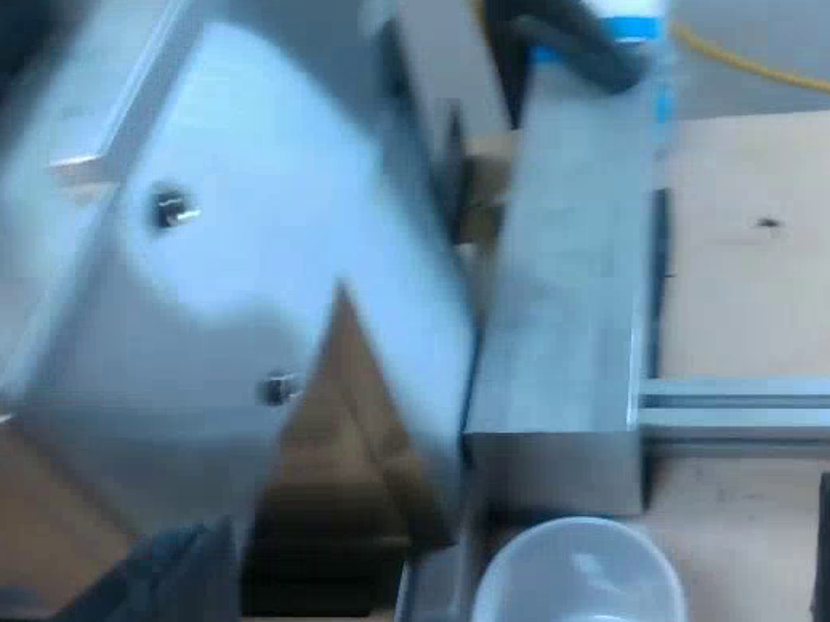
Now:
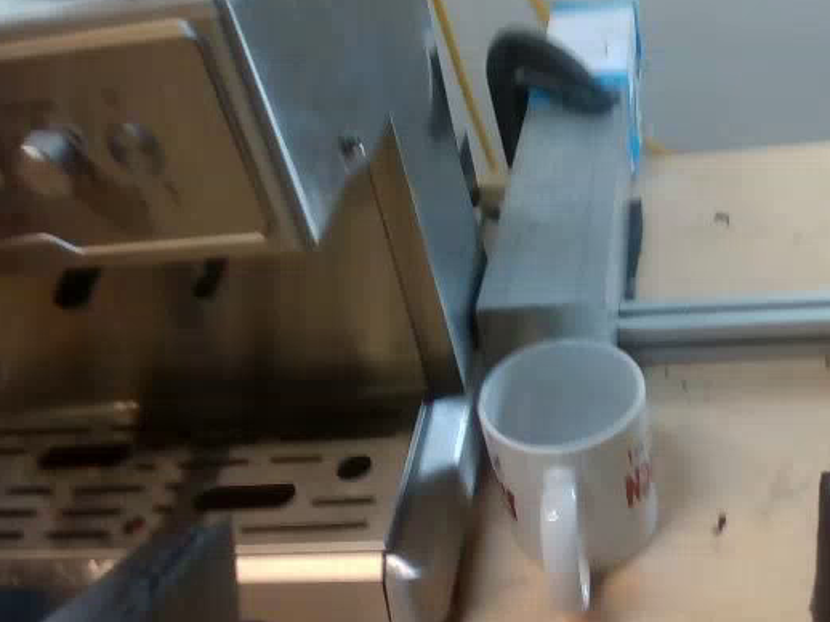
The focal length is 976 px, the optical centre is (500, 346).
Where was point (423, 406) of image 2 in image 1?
[406, 567]
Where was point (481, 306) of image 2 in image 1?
[474, 428]
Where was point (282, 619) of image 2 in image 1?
out of view
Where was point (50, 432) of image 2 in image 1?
out of view
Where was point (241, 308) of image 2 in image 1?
hidden
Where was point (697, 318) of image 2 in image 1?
[743, 413]
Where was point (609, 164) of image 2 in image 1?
[635, 185]
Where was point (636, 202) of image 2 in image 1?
[665, 193]
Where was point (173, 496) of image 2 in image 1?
out of view
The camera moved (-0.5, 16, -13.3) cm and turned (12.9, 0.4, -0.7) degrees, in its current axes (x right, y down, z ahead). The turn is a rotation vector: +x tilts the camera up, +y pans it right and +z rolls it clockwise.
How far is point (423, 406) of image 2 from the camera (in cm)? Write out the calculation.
Same point in image 1: (406, 567)
Lens distortion: small
Corrected for the turn = (406, 567) rotated by (-12.9, -0.4, 0.7) degrees = (387, 814)
Disparity in y = 814 - 406 = 408 px
Pixels from centre = 814 - 346 = 468 px
Depth = (focal length × move down - pixels from centre × move ahead) / disparity = (976 × 16 - 468 × (-13.3)) / 408 = (15616 - (-6224.4)) / 408 = 21840.4 / 408 = 53.5 cm
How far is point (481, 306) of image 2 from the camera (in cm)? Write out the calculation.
Same point in image 1: (474, 428)
Lens distortion: small
Corrected for the turn = (474, 428) rotated by (-12.9, -0.4, 0.7) degrees = (463, 657)
Disparity in y = 657 - 306 = 351 px
Pixels from centre = 657 - 346 = 311 px
Depth = (focal length × move down - pixels from centre × move ahead) / disparity = (976 × 16 - 311 × (-13.3)) / 351 = (15616 - (-4136.3)) / 351 = 19752.3 / 351 = 56.3 cm
